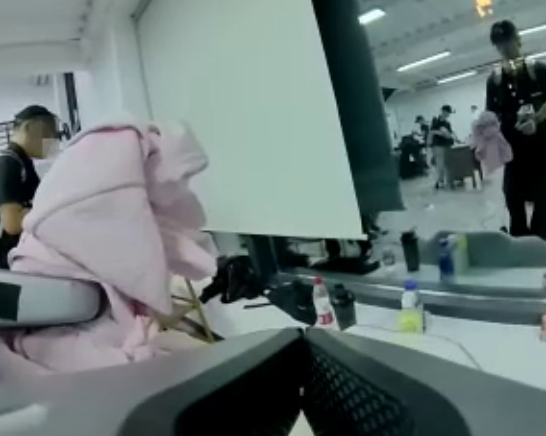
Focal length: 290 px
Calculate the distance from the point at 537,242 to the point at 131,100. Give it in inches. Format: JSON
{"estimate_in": 108.0}
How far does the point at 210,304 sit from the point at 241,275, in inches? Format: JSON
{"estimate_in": 9.6}
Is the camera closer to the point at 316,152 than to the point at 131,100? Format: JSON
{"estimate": true}
